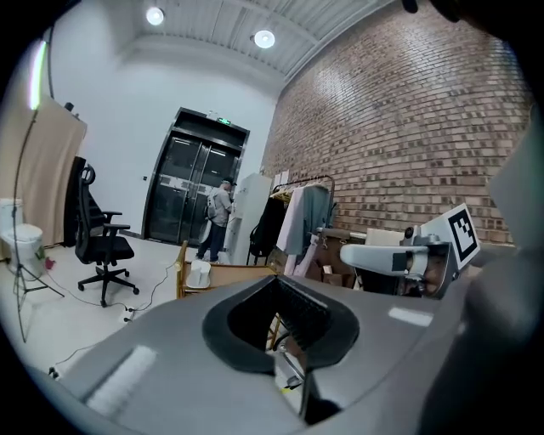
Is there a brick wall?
Yes, there is a brick wall on the right.

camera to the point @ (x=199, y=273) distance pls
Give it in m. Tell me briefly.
From the lens, the point @ (x=199, y=273) is about 0.58 m away.

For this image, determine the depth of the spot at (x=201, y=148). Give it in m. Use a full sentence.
The distance between the lens and the spot at (x=201, y=148) is 2.77 m.

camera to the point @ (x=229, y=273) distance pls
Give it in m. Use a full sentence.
The point @ (x=229, y=273) has a depth from the camera of 0.77 m.

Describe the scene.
This is a wide fisheye view of a high-ceilinged room with a white wall on one side and a brick wall on the other. A person stands near dark double doors, with a clothes rack to the right and a black office chair to the left. Grey gripper parts fill the foreground, and a black-and-white square marker is visible on the right.

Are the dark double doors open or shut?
They look shut.

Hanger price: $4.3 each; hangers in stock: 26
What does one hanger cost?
$4.3

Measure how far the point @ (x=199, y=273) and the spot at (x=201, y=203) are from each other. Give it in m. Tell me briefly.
The point @ (x=199, y=273) and the spot at (x=201, y=203) are 2.77 m apart.

